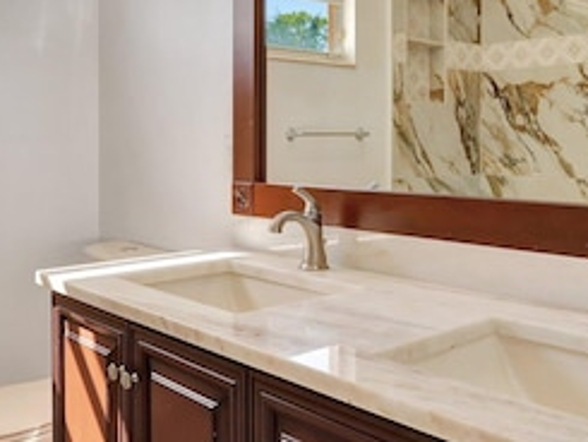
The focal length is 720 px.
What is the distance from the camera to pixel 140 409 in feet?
4.87

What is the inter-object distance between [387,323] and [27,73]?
1.78 m

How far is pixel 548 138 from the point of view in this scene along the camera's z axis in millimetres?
1354

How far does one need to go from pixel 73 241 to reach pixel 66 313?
965mm

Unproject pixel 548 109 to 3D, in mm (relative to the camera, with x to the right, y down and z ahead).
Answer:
(477, -214, 1343)

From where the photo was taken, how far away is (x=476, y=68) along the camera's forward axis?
1460mm

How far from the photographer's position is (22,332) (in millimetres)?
2554

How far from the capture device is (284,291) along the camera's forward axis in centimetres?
173

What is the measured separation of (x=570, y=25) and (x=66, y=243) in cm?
194

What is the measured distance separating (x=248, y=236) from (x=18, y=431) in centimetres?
80

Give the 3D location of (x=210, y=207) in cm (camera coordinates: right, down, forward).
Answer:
(-26, -5, 217)

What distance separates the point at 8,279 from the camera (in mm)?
2498

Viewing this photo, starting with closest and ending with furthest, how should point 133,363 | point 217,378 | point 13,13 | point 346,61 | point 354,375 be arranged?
point 354,375 → point 217,378 → point 133,363 → point 346,61 → point 13,13

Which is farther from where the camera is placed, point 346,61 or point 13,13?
point 13,13

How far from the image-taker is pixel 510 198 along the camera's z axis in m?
1.42

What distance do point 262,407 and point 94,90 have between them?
180 centimetres

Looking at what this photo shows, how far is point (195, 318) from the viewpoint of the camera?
1.32 m

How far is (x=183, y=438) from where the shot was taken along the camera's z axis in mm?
1367

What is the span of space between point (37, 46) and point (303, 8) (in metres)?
1.14

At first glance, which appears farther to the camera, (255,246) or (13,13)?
(13,13)

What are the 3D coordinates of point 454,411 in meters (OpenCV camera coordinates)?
(0.19, 0.22, 0.89)

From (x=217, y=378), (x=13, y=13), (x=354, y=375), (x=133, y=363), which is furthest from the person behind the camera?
(x=13, y=13)

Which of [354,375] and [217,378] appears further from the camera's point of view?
[217,378]
